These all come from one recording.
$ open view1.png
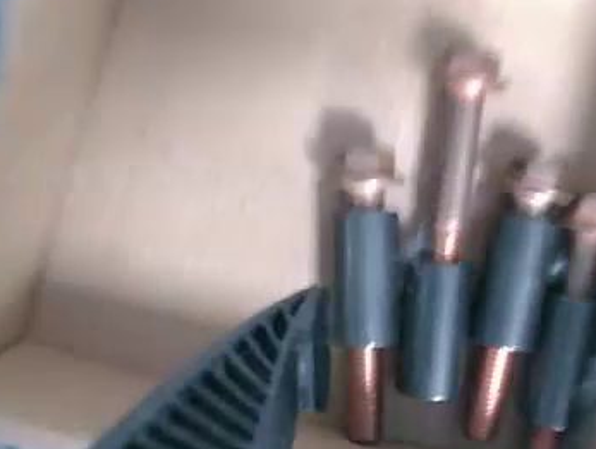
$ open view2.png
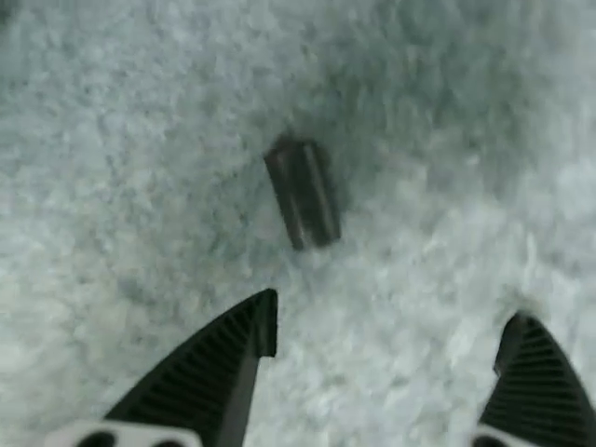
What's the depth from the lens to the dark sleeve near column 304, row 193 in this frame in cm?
Approx. 14.1 cm.
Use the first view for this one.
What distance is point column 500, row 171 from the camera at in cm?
Approx. 20.9 cm.
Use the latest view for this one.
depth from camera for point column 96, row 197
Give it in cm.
Approx. 14.6 cm.
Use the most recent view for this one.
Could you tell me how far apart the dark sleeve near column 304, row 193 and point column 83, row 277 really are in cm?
Approx. 8.6 cm.
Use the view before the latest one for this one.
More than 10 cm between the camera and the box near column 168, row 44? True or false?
True.
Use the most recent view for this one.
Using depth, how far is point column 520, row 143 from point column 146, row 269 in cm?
Approx. 14.7 cm.
